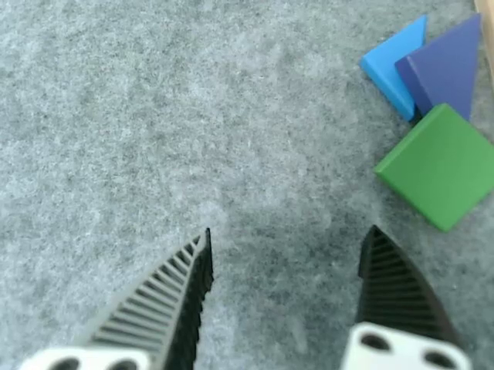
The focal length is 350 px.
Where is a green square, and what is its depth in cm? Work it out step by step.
Pixel: (440, 167)
Edges: (409, 202), (478, 132)
Apparent size = √((478 - 409)² + (202 - 132)²) = 98 px
Real size ≈ 3.4 cm
Distance from the camera = focal length × real size / apparent size = 350 × 3.4 / 98 = 12.1 cm
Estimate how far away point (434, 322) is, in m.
0.078
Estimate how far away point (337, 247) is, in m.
0.141
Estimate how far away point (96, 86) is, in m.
0.177
